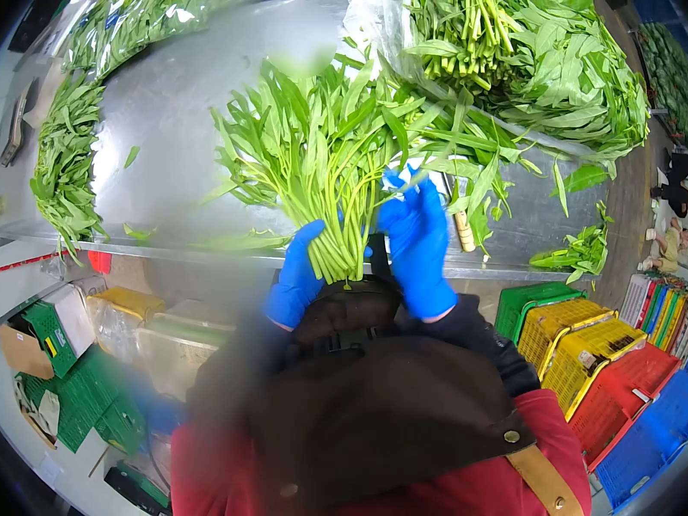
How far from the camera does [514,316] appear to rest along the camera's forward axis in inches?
47.28

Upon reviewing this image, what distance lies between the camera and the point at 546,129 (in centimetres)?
34.7

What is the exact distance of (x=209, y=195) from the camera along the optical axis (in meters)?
0.454

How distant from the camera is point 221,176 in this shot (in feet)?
1.455

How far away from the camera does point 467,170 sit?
0.440m

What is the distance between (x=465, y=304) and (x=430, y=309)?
2.41 inches

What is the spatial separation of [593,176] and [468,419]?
0.703m

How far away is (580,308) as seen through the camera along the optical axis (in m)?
0.977

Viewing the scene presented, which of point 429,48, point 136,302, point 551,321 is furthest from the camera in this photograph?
point 136,302

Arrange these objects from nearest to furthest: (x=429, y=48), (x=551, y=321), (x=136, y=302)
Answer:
(x=429, y=48)
(x=551, y=321)
(x=136, y=302)

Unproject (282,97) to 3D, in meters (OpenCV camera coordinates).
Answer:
(-0.111, -0.285, 0.400)

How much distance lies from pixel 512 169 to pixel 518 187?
0.042 meters

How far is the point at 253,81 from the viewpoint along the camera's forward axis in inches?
15.56

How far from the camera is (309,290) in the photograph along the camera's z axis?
0.367 meters

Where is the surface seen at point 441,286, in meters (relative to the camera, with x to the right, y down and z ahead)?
(0.113, 0.033, 0.294)

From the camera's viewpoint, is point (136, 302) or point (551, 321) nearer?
point (551, 321)

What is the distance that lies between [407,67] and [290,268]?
365 millimetres

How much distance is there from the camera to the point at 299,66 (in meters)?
0.395

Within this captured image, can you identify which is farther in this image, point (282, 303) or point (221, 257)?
point (221, 257)

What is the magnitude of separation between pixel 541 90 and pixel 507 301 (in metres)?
1.278

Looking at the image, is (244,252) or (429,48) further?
(244,252)

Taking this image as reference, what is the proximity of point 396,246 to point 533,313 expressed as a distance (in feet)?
3.807

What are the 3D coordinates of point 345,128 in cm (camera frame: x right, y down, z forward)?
(0.1, -19.8, 37.2)
